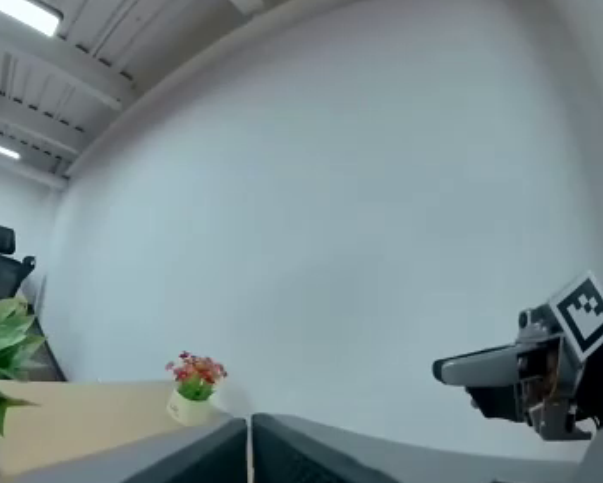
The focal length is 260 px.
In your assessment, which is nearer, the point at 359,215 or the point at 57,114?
the point at 359,215

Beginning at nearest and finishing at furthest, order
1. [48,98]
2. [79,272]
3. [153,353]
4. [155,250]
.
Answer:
[153,353] < [155,250] < [79,272] < [48,98]

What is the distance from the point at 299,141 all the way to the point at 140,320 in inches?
48.52

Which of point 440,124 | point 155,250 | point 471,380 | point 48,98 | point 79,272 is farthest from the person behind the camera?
point 48,98

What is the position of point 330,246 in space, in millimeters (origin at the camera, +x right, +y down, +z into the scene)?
(94, 16, 848)

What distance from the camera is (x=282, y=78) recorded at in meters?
1.33

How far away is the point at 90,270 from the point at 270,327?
7.031 feet

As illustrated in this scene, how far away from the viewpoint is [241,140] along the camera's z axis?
1.30 metres

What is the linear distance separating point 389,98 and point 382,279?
2.266 ft

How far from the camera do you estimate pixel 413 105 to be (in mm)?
897

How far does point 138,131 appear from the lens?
2.39 meters

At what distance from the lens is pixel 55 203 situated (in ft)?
15.37

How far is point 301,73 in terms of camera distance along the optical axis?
4.179 ft

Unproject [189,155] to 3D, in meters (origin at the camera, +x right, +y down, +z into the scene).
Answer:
(-0.679, -0.563, 1.531)

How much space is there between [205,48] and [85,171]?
3.51 m

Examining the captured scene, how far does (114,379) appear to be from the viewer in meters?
1.16

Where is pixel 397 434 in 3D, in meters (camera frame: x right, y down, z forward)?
(0.269, 0.476, 0.550)

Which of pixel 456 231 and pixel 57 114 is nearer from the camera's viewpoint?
pixel 456 231

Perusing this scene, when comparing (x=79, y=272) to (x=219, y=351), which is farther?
(x=79, y=272)

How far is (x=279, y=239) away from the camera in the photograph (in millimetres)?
950

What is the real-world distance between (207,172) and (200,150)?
0.24 metres

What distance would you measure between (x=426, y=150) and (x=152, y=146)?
2.09m

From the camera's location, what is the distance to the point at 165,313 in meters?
1.12
